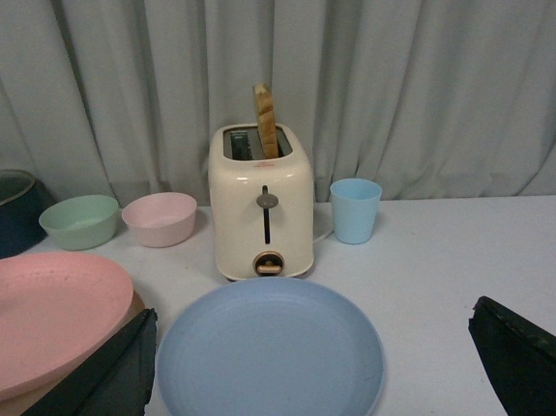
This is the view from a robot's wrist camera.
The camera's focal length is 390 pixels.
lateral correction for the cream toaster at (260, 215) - Left.
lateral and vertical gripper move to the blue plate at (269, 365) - 0.01 metres left, 0.26 metres down.
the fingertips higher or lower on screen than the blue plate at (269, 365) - Higher.
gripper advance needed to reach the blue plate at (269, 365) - 0.20 metres.
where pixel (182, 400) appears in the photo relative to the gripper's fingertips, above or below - Below.
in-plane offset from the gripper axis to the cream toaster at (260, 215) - 0.02 metres left, 0.15 metres down.
